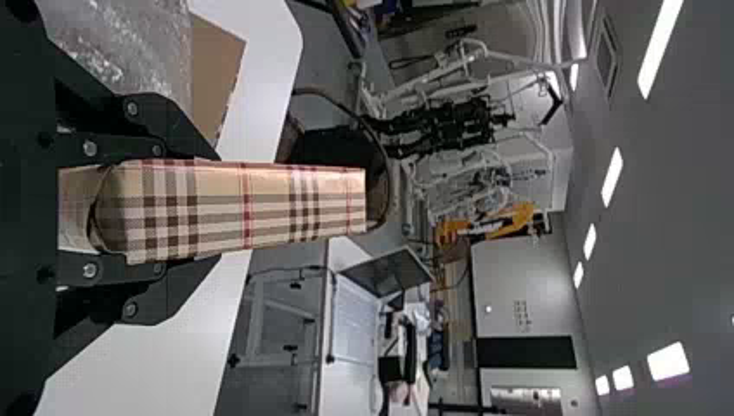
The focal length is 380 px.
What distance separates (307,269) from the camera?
1153 millimetres

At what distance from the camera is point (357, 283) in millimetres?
1245

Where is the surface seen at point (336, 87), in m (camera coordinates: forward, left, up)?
(3.258, 0.314, 1.030)

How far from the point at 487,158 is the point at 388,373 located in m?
3.993

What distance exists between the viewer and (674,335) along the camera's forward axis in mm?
3914

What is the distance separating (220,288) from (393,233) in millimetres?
3745

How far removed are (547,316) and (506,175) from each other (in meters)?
6.512

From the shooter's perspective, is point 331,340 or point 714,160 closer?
point 331,340

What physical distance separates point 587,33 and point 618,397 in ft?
19.287

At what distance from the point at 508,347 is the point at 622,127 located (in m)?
6.255

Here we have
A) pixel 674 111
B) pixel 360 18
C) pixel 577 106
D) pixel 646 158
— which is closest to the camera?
pixel 360 18

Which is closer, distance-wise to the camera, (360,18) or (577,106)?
(360,18)

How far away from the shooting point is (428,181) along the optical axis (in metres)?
5.132

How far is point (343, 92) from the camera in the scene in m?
3.405

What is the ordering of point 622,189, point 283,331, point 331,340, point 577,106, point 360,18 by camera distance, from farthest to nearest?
point 577,106 > point 622,189 > point 283,331 > point 360,18 > point 331,340

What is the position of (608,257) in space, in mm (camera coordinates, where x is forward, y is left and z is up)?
(6012, -3793, -823)

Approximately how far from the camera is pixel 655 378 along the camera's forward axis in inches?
177.50

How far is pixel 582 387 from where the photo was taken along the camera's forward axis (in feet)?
26.847

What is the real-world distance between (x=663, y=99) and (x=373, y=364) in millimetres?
3779

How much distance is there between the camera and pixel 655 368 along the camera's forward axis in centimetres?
440.8

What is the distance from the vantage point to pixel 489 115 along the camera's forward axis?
9.795 feet

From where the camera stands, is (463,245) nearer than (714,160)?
No

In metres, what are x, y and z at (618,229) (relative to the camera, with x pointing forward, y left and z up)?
(5.280, -3.479, -0.330)
